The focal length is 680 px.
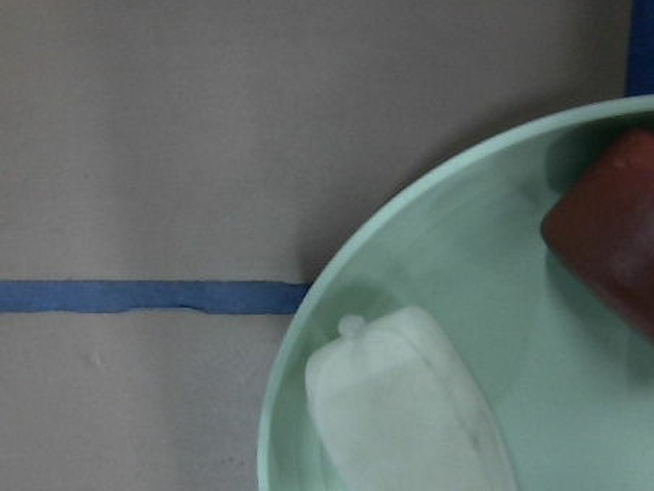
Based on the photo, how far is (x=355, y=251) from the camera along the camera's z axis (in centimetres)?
16.1

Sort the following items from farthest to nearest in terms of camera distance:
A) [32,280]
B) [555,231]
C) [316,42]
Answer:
[32,280] → [316,42] → [555,231]

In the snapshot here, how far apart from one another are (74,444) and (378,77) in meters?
0.151

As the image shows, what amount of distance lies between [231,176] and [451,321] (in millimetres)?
72

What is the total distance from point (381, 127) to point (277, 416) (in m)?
0.080

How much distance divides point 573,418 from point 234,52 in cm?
13.7

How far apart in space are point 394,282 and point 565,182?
0.050 meters

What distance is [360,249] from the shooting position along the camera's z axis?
16.2 cm

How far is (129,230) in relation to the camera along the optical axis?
0.651 ft

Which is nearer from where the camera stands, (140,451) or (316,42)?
(316,42)

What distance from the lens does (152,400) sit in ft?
0.698

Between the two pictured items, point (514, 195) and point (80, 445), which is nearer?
point (514, 195)

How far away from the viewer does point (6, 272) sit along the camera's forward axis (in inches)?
8.17

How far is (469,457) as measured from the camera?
15.5 centimetres

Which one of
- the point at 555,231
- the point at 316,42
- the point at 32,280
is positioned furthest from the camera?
the point at 32,280

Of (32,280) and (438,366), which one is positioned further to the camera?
(32,280)

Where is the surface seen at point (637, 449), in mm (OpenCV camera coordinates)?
(90, 59, 187)

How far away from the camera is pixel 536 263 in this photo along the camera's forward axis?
0.176 meters

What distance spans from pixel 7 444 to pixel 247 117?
0.446ft

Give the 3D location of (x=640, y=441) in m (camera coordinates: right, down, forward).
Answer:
(0.090, 0.056, 0.186)

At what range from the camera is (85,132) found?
0.191 meters

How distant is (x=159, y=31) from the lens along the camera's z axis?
18.1 cm

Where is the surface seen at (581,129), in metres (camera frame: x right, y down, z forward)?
(0.058, -0.027, 0.153)
